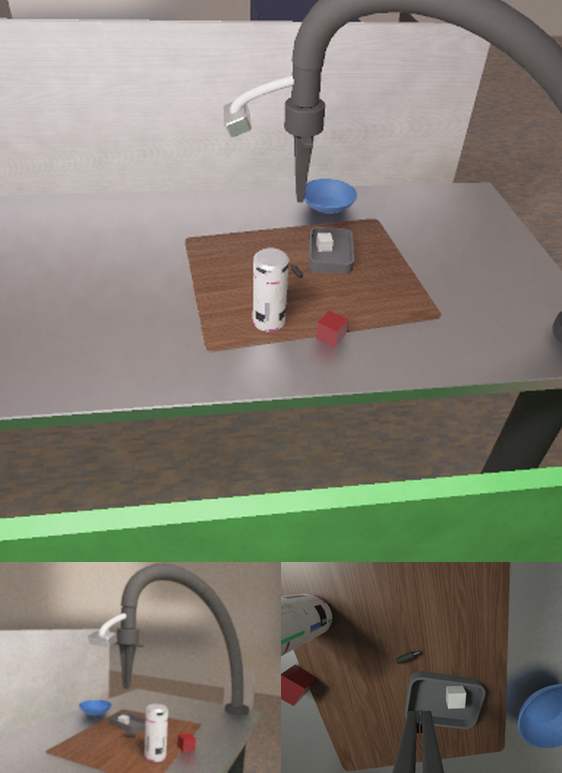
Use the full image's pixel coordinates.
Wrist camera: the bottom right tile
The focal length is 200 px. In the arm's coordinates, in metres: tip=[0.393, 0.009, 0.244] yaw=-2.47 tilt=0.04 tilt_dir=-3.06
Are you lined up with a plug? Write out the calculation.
Plug: at (407, 657)
Spot straight below the gripper: (417, 655)
Offset right in the picture ≈ -0.015 m
Offset up in the picture ≈ 0.000 m
Picture right, in the arm's axes = (cos(yaw), sin(yaw)) = (cos(-2.47), sin(-2.47)) = (-0.783, -0.622)
Picture up, in the arm's axes = (-sin(yaw), cos(yaw)) = (0.622, -0.783)
Move = offset right × picture right + offset up × picture up = -0.015 × (-0.783, -0.622) + 0.000 × (0.622, -0.783) = (0.012, 0.009) m
New position = tip + move = (0.393, 0.009) + (0.012, 0.009) = (0.405, 0.018) m
Distance to move = √(0.012² + 0.009²) = 0.015 m
Lined up (within 0.02 m)? 0.015 < 0.02, so yes
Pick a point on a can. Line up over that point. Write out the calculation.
Can: at (302, 620)
Spot straight below the gripper: (417, 655)
Offset right in the picture ≈ -0.113 m
Offset up in the picture ≈ 0.067 m
Picture right, in the arm's axes = (cos(yaw), sin(yaw)) = (cos(-2.47), sin(-2.47)) = (-0.783, -0.622)
Picture up, in the arm's axes = (-sin(yaw), cos(yaw)) = (0.622, -0.783)
Move = offset right × picture right + offset up × picture up = -0.113 × (-0.783, -0.622) + 0.067 × (0.622, -0.783) = (0.130, 0.018) m
New position = tip + move = (0.393, 0.009) + (0.130, 0.018) = (0.523, 0.027) m
Distance to move = √(0.130² + 0.018²) = 0.131 m
Already lined up (within 0.02 m)? 0.131 ≥ 0.02, so no
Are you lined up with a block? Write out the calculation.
Block: at (456, 697)
Spot straight below the gripper: (417, 655)
Offset right in the picture ≈ 0.054 m
Offset up in the picture ≈ -0.057 m
Picture right, in the arm's axes = (cos(yaw), sin(yaw)) = (cos(-2.47), sin(-2.47)) = (-0.783, -0.622)
Picture up, in the arm's axes = (-sin(yaw), cos(yaw)) = (0.622, -0.783)
Move = offset right × picture right + offset up × picture up = 0.054 × (-0.783, -0.622) + (-0.057) × (0.622, -0.783) = (-0.078, 0.011) m
New position = tip + move = (0.393, 0.009) + (-0.078, 0.011) = (0.315, 0.020) m
Distance to move = √((-0.078)² + 0.011²) = 0.079 m
Lined up (within 0.02 m)? 0.079 ≥ 0.02, so no
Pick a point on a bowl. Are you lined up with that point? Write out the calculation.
Bowl: at (542, 718)
Spot straight below the gripper: (417, 655)
Offset right in the picture ≈ 0.213 m
Offset up in the picture ≈ -0.123 m
Picture right, in the arm's axes = (cos(yaw), sin(yaw)) = (cos(-2.47), sin(-2.47)) = (-0.783, -0.622)
Picture up, in the arm's axes = (-sin(yaw), cos(yaw)) = (0.622, -0.783)
Move = offset right × picture right + offset up × picture up = 0.213 × (-0.783, -0.622) + (-0.123) × (0.622, -0.783) = (-0.243, -0.036) m
New position = tip + move = (0.393, 0.009) + (-0.243, -0.036) = (0.150, -0.027) m
Distance to move = √((-0.243)² + (-0.036)²) = 0.246 m
Lined up (within 0.02 m)? 0.246 ≥ 0.02, so no
